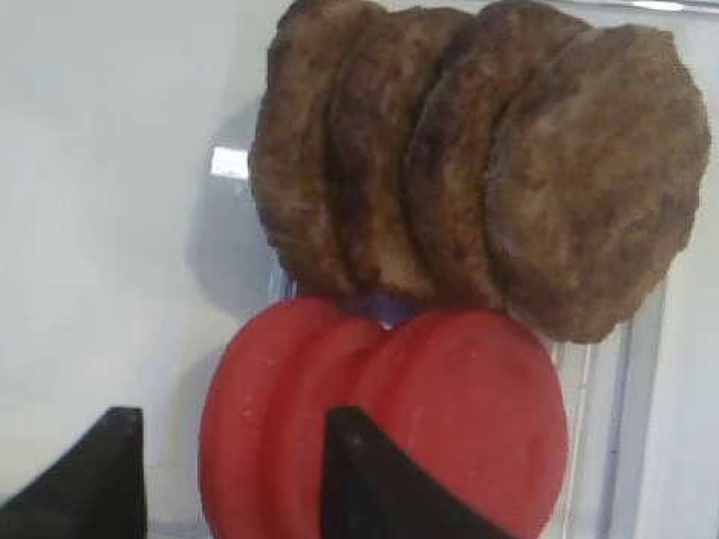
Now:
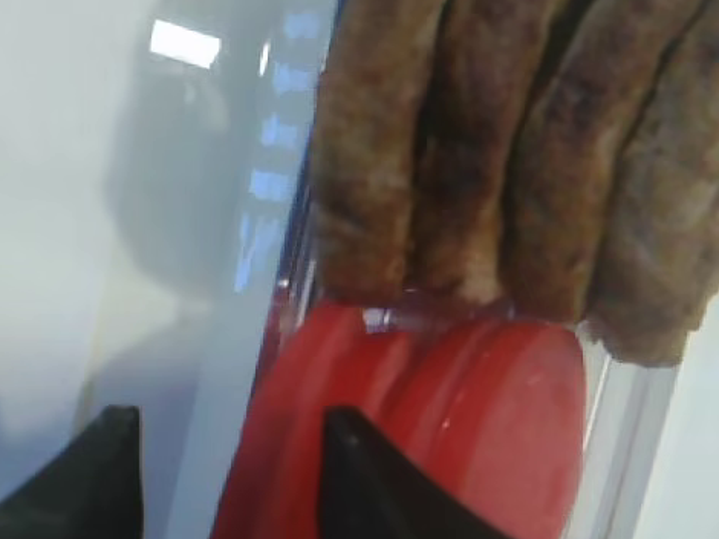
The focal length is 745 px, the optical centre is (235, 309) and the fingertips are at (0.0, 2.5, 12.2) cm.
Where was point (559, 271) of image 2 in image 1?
[454, 263]
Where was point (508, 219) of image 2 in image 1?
[410, 232]
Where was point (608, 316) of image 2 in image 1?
[516, 298]
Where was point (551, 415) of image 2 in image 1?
[504, 382]
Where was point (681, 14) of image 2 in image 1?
[496, 90]
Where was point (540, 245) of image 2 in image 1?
[434, 246]
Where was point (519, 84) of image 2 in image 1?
[377, 144]
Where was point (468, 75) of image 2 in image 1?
[342, 143]
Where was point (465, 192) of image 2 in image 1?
[358, 211]
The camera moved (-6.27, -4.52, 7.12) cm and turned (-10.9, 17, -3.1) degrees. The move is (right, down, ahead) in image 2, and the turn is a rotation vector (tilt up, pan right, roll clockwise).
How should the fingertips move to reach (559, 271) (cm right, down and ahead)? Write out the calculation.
In image 1: (454, 263)
Lens distortion: small
With the camera's turn undone = (454, 263) rotated by (10.9, -17, 3.1) degrees = (235, 127)
Shift in x = 235 − 559 = -324 px
Pixels from centre = 235 − 235 = 0 px
Depth = (focal length × move right − pixels from centre × move ahead) / shift = (745 × (-6.27) − 0 × 7.12) / (-324) = (-4671.15 − 0) / (-324) = -4671.15 / (-324) = 14.4 cm
Right of the camera = (x − centre x) × depth / focal length = (559 − 235) × 14.4 / 745 = 6.3 cm
Down from the camera = (y − centre y) × depth / focal length = (271 − 309) × 14.4 / 745 = -0.7 cm
From the fingertips = (right, down, depth) − fingertips = (6.3, -0.7, 14.4) − (0.0, 2.5, 12.2) = (6.3, -3.2, 2.2) cm
Would closing now pinch that exact spot? no
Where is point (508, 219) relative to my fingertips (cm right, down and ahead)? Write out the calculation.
In image 1: (410, 232)
Lens distortion: small
With the camera's turn undone = (410, 232) rotated by (10.9, -17, 3.1) degrees = (195, 91)
Shift in x = 195 − 508 = -313 px
Pixels from centre = 195 − 235 = -40 px
Depth = (focal length × move right − pixels from centre × move ahead) / shift = (745 × (-6.27) − (-40) × 7.12) / (-313) = (-4671.15 − (-284.8)) / (-313) = -4386.35 / (-313) = 14.0 cm
Right of the camera = (x − centre x) × depth / focal length = (508 − 235) × 14.0 / 745 = 5.1 cm
Down from the camera = (y − centre y) × depth / focal length = (219 − 309) × 14.0 / 745 = -1.7 cm
From the fingertips = (right, down, depth) − fingertips = (5.1, -1.7, 14.0) − (0.0, 2.5, 12.2) = (5.1, -4.2, 1.8) cm
Would closing now pinch that exact spot? no
